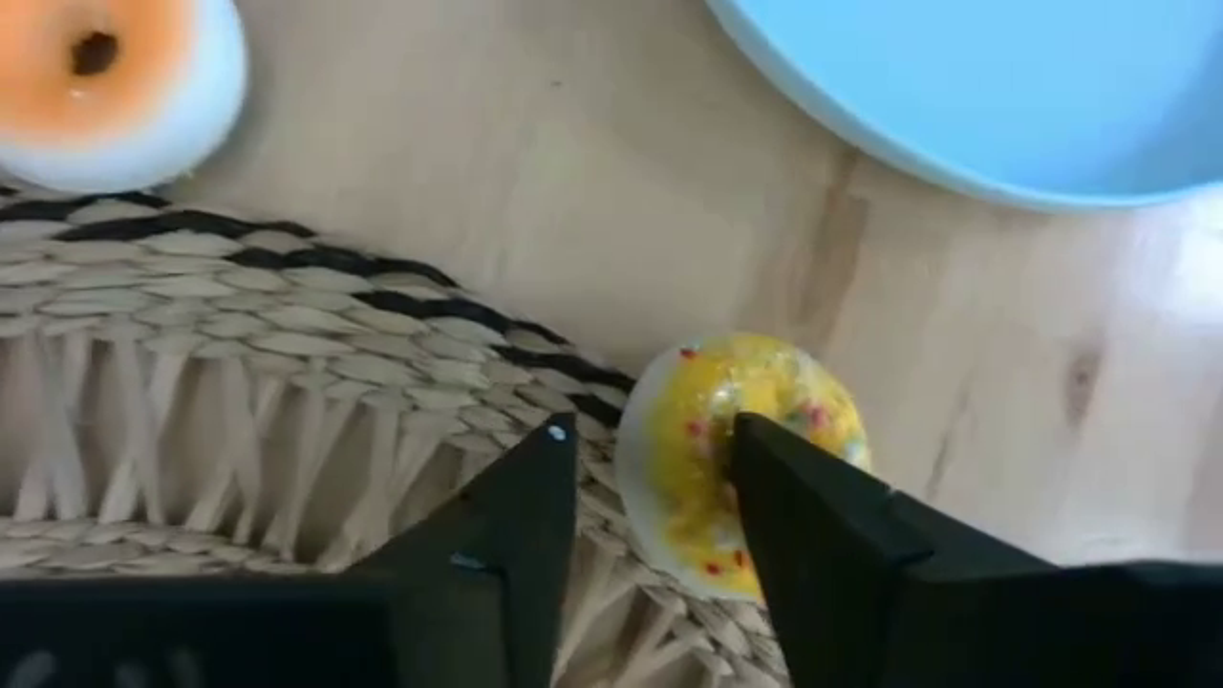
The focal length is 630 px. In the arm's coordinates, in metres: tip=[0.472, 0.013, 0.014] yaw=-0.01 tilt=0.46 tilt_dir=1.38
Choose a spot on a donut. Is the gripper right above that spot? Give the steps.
Donut: pixel (685, 459)
Where the gripper would land: (665, 448)
Offset right in the image ≈ 0.002 m
Offset up in the image ≈ -0.001 m
Image right, in the arm's axes = (cos(yaw), sin(yaw)) = (cos(-0.01), sin(-0.01)) = (1.000, -0.010)
Image up, in the arm's axes = (-sin(yaw), cos(yaw)) = (0.010, 1.000)
Move = offset right × image right + offset up × image up = 0.002 × (1.000, -0.010) + (-0.001) × (0.010, 1.000) = (0.002, -0.001) m
Goal = tip + move = (0.472, 0.013) + (0.002, -0.001) = (0.474, 0.012) m
Distance to move = √(0.002² + (-0.001)²) = 0.002 m
Lined up (within 0.02 m)? 0.002 < 0.02, so yes
